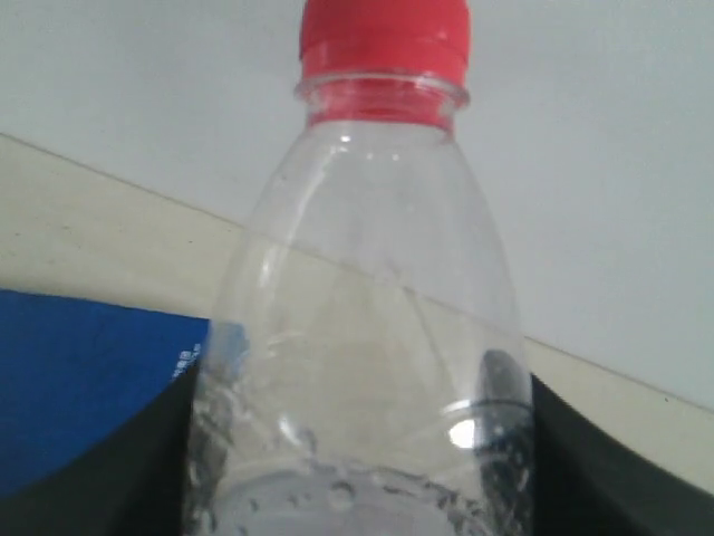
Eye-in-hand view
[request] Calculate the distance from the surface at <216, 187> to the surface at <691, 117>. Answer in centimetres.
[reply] About 24.9 cm
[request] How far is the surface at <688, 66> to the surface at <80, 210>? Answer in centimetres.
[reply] About 34.6 cm
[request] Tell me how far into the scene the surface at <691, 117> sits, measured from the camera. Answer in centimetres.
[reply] About 18.9 cm
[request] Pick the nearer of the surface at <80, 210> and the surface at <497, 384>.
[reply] The surface at <497, 384>
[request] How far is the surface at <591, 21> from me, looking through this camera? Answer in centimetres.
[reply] About 17.5 cm
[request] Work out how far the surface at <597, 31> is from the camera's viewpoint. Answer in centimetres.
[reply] About 17.7 cm
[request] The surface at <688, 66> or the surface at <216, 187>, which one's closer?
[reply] The surface at <688, 66>
